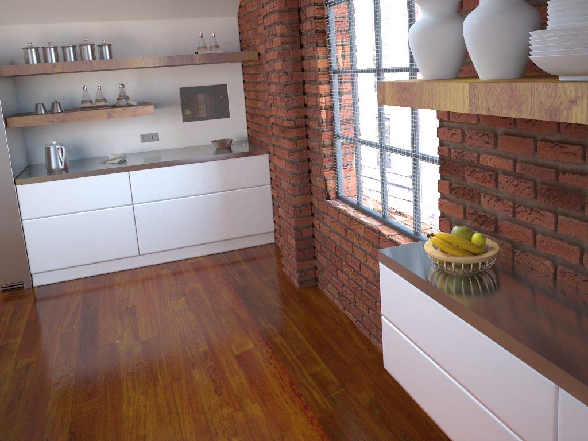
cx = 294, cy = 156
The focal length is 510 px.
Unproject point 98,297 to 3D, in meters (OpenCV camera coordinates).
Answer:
(-1.43, 1.02, 3.69)

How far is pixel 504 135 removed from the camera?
1.65 metres

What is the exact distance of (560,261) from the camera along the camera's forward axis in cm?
151

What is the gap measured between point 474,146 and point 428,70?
1.30 feet

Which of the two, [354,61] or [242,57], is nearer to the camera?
[354,61]

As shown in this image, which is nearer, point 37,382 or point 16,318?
point 37,382

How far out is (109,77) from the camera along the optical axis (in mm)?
4568

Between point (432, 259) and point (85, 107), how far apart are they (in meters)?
3.34

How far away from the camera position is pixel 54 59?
4.01 meters

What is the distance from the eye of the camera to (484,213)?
1804 mm

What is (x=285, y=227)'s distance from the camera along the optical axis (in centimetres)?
371

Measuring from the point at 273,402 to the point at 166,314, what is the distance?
1.22m

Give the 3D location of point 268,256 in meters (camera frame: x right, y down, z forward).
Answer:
(-0.21, 0.84, 4.24)

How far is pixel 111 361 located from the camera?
2.83 m

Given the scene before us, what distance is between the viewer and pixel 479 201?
5.97ft

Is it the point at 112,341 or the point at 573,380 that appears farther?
the point at 112,341

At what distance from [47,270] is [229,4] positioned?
9.05ft

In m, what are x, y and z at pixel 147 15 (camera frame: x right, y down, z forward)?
(-1.32, -1.27, 4.56)

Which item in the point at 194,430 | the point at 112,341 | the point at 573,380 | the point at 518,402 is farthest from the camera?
the point at 112,341

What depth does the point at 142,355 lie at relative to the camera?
2873mm

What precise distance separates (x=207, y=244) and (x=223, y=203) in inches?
15.2

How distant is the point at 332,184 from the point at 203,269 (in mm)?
1470

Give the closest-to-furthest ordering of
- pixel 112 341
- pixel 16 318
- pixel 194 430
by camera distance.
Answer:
pixel 194 430 < pixel 112 341 < pixel 16 318
